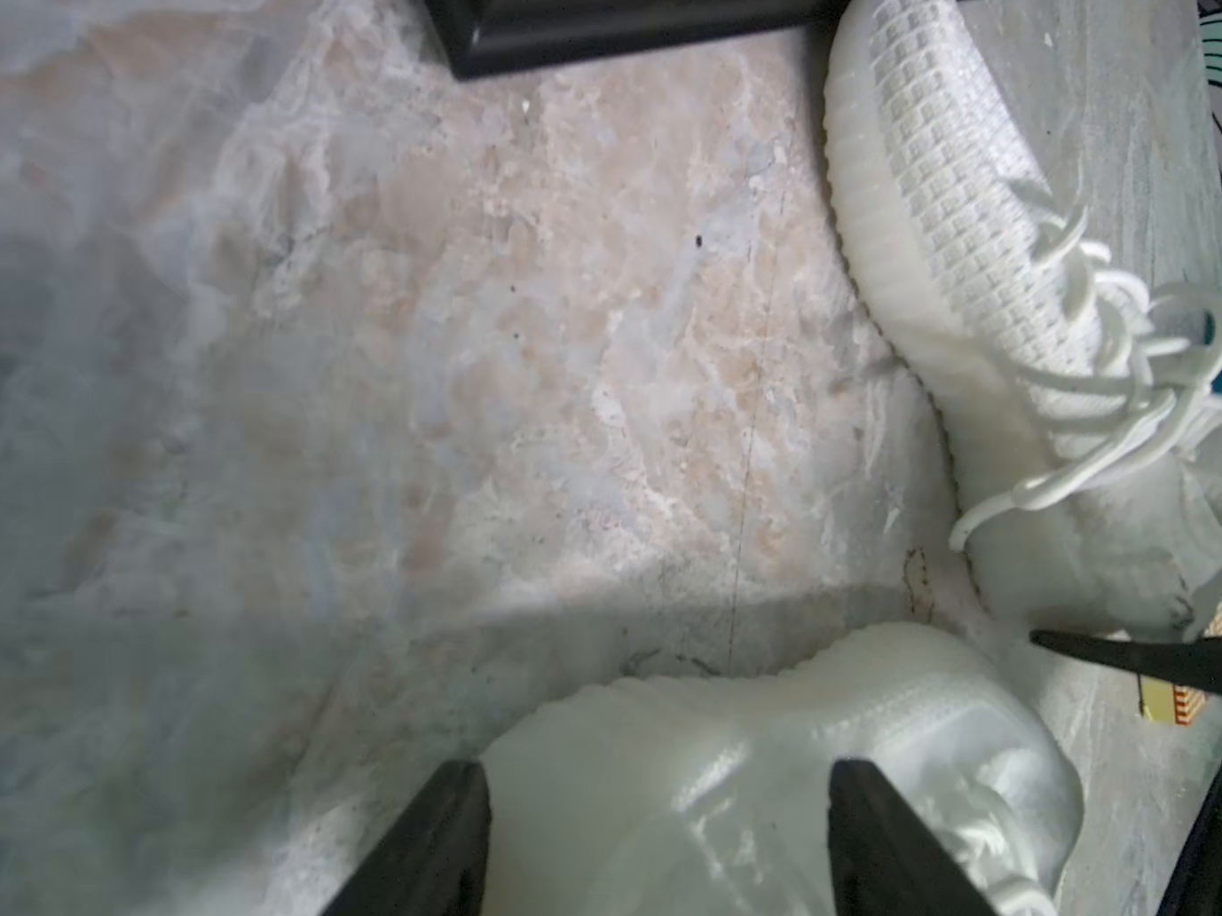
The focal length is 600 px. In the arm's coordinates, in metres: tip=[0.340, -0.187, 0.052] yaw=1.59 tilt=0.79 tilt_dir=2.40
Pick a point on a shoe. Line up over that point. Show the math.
Shoe: pixel (1069, 367)
Going straight down, the gripper lands at: (528, 700)
Offset right in the picture ≈ 0.159 m
Offset up in the picture ≈ 0.082 m
Picture right, in the arm's axes = (cos(yaw), sin(yaw)) = (cos(1.59), sin(1.59)) = (-0.019, 1.000)
Picture up, in the arm's axes = (-sin(yaw), cos(yaw)) = (-1.000, -0.019)
Move = offset right × picture right + offset up × picture up = 0.159 × (-0.019, 1.000) + 0.082 × (-1.000, -0.019) = (-0.085, 0.157) m
Target = tip + move = (0.340, -0.187) + (-0.085, 0.157) = (0.255, -0.030) m
Length of the move = √((-0.085)² + 0.157²) = 0.179 m
Lined up to begin with (within 0.02 m)? 0.179 ≥ 0.02, so no
